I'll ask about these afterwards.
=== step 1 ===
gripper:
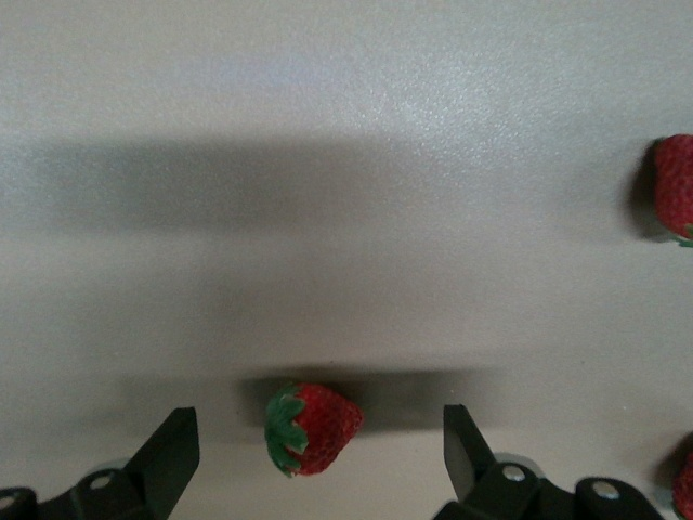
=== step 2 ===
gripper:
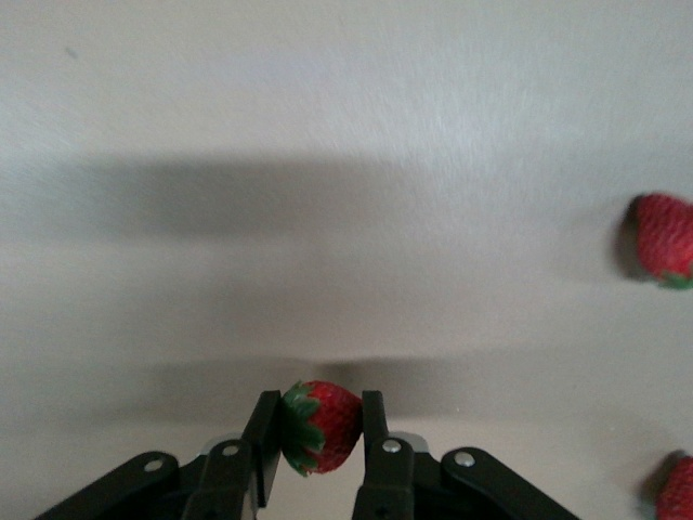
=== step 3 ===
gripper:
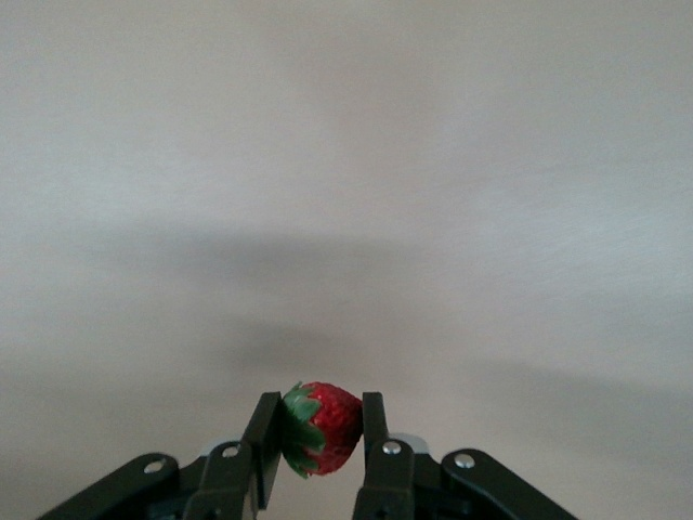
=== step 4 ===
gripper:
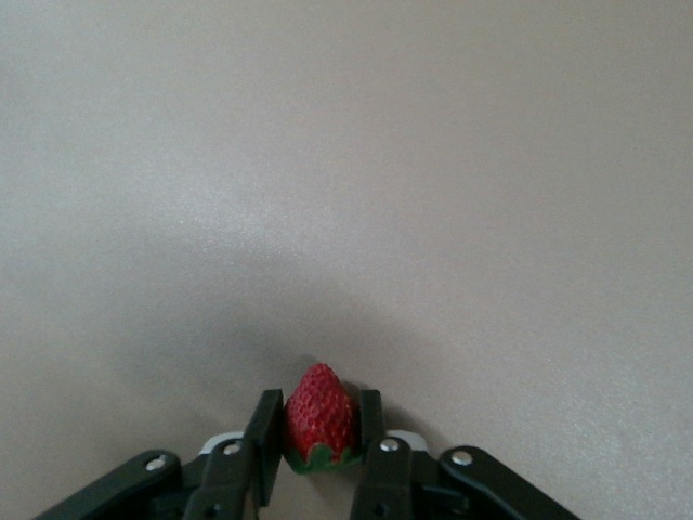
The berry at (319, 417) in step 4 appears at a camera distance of 13.5 cm.
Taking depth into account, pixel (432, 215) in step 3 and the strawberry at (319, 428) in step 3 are 17.7 cm apart.
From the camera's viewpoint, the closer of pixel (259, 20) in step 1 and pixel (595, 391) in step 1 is pixel (259, 20) in step 1.
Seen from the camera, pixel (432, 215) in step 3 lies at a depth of 28.0 cm.
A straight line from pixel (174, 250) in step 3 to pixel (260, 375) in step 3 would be 11.2 cm long.
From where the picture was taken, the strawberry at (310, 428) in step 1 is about 14.4 cm away.
